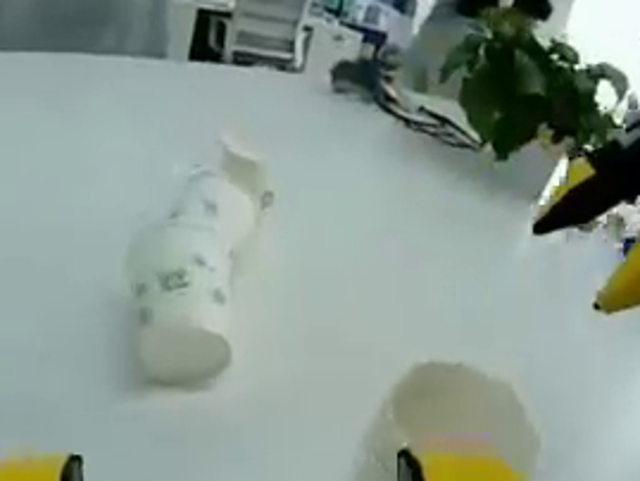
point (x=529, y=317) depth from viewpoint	48.2 cm
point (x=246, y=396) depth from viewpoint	30.0 cm
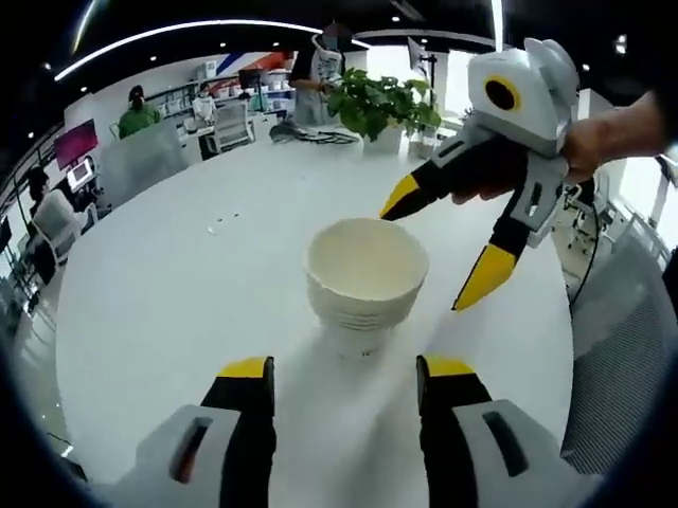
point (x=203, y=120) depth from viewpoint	259.5 cm
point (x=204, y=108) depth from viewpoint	254.6 cm
